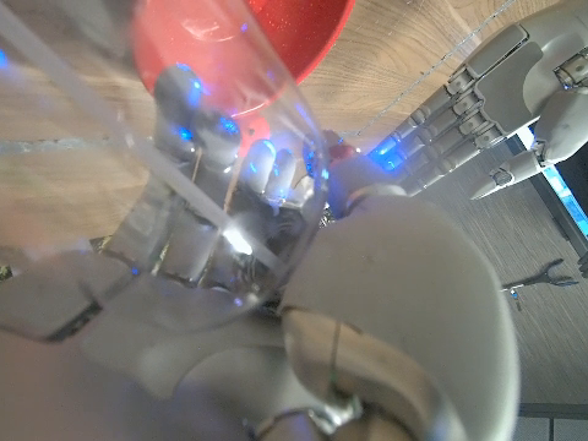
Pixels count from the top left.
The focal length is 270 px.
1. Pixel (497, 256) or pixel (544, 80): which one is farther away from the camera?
Pixel (497, 256) is further away.
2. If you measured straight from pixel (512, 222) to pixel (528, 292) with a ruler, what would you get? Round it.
It's about 37 cm.
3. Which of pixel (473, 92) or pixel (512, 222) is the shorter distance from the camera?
Pixel (473, 92), by the look of it.
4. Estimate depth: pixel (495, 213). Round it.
Around 171 cm.
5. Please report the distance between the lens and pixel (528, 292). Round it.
Its depth is about 167 cm.
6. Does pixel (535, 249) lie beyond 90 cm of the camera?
Yes
